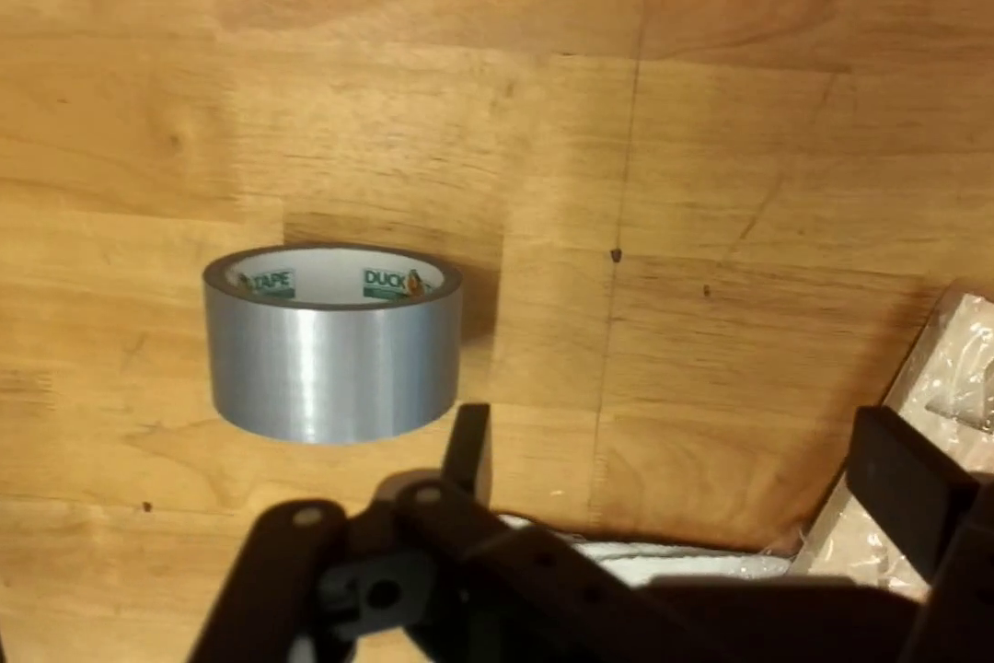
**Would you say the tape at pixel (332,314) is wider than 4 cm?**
yes

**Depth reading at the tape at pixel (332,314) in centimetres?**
21.1 cm

